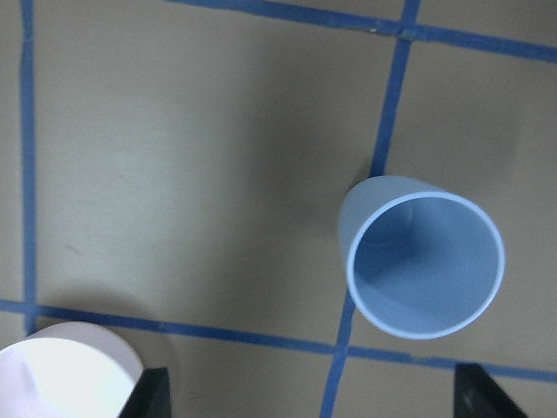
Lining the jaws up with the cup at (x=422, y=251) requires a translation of 8 cm to the right and 1 cm up.
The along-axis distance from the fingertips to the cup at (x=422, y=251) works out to 15 cm.
